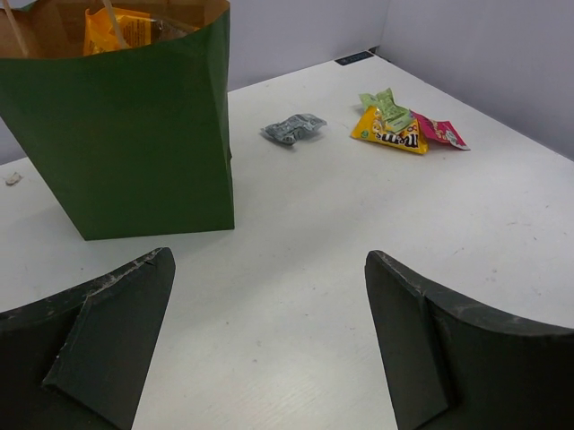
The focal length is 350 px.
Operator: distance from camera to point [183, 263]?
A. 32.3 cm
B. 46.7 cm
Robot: B
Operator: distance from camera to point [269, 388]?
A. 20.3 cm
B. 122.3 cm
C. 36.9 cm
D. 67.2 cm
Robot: C
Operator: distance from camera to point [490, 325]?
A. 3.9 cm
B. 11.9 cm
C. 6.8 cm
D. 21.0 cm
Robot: C
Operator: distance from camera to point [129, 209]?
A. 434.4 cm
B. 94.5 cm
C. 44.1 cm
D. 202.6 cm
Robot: C
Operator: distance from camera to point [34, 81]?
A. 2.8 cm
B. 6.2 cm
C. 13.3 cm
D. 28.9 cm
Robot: D
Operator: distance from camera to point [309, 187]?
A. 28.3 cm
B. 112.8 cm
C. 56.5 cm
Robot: C
